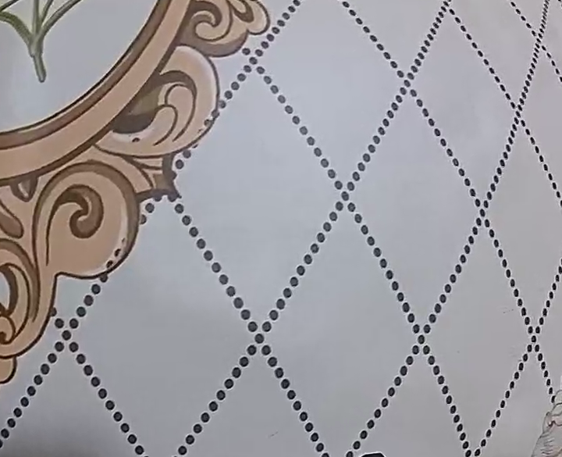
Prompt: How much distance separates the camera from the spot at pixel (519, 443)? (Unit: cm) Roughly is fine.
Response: 19

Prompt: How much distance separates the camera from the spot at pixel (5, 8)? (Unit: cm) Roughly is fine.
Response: 16

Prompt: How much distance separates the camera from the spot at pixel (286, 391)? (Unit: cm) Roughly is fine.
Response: 17

